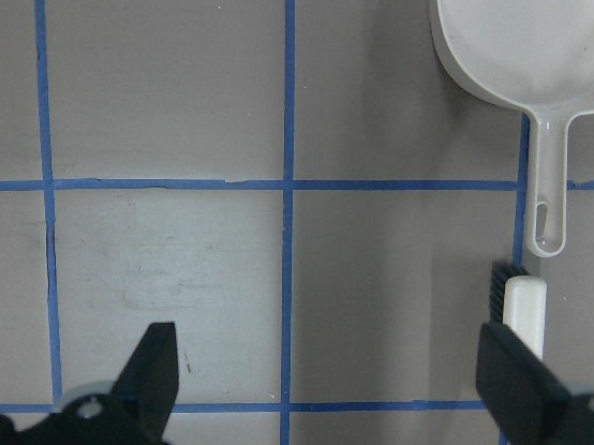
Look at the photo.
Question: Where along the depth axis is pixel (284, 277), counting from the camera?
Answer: 20.4 in

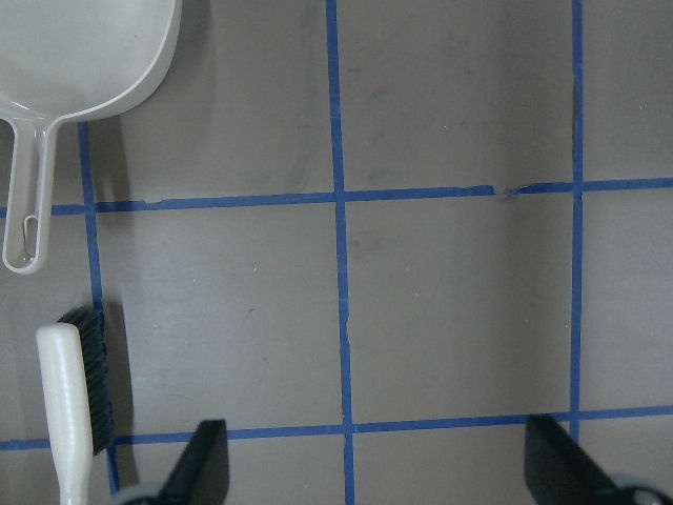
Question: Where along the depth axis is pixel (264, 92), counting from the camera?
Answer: 18.4 in

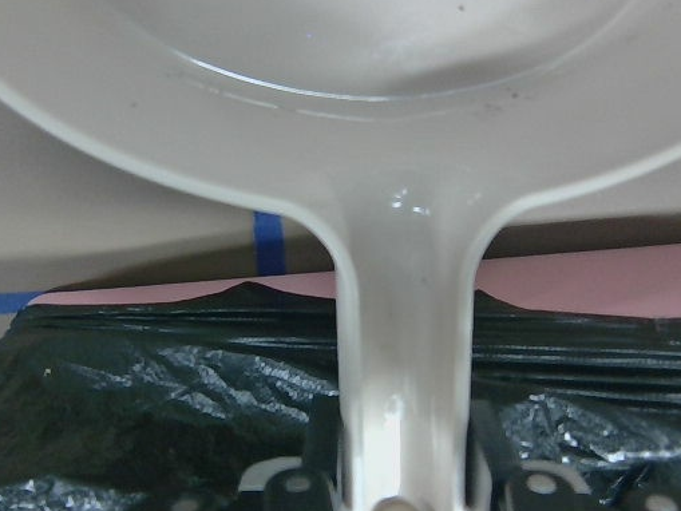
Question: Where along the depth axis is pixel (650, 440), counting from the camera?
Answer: 6.5 in

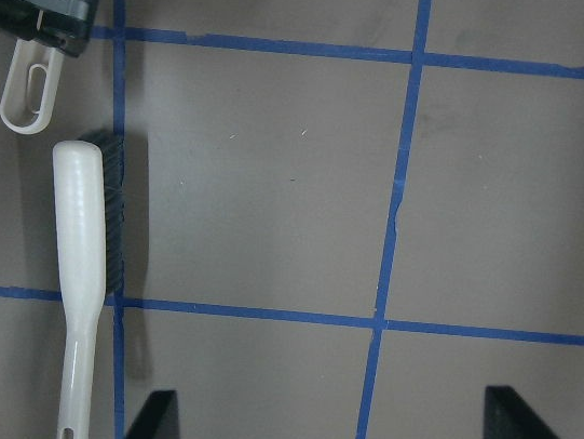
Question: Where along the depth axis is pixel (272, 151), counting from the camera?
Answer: 17.0 in

